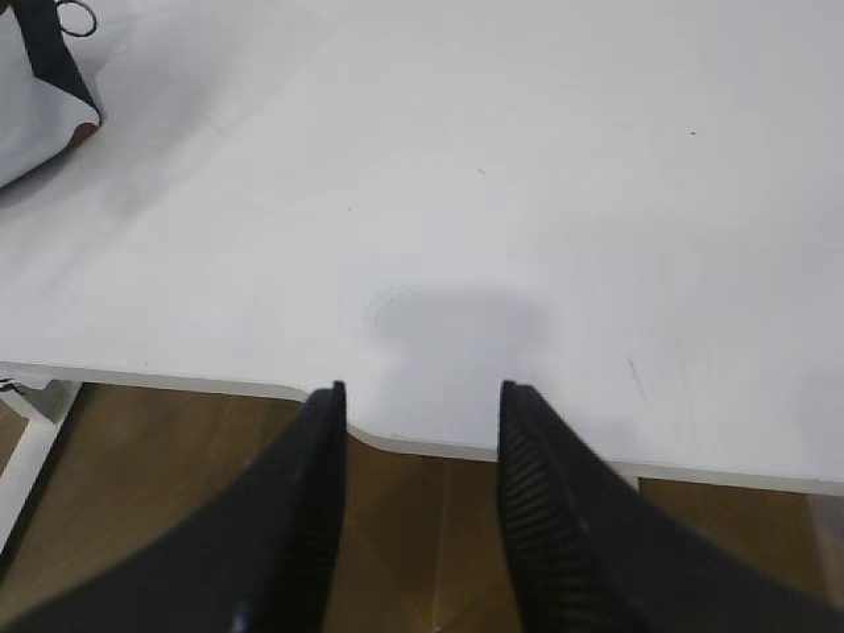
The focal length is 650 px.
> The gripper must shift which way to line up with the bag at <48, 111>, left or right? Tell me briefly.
Left!
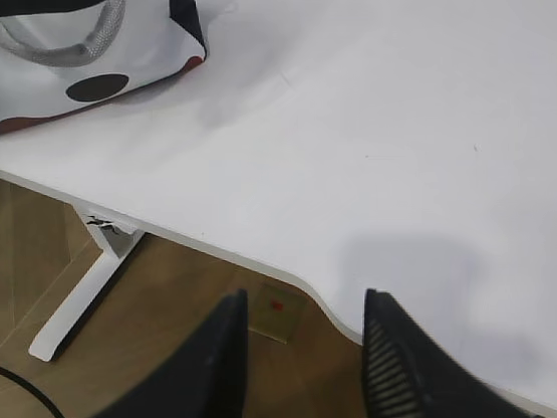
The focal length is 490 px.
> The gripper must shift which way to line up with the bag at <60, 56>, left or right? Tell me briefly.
Left!
